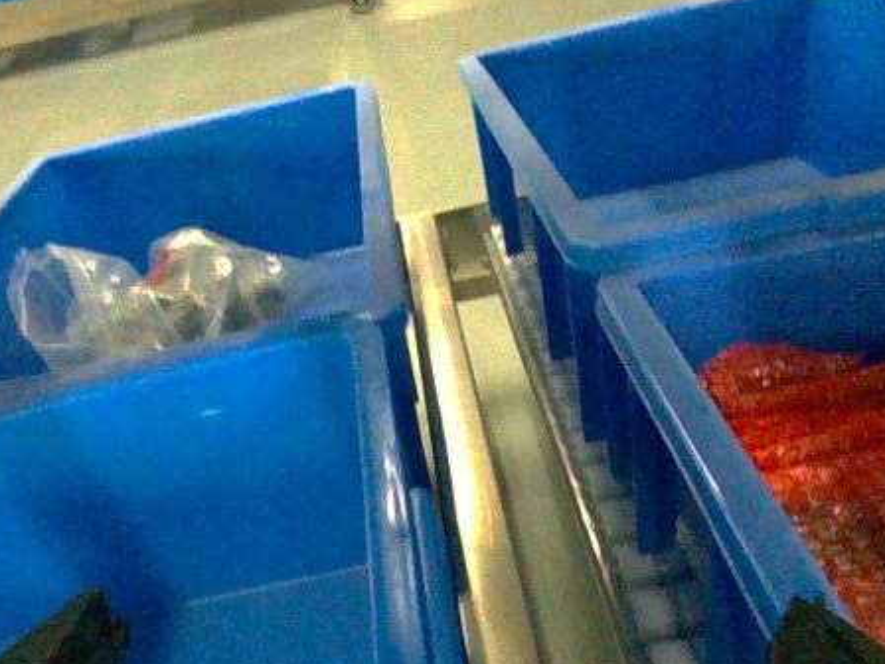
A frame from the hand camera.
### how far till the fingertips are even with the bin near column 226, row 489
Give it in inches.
10.8 inches

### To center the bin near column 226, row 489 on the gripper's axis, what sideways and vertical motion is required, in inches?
Left by 3.7 inches, down by 6.5 inches

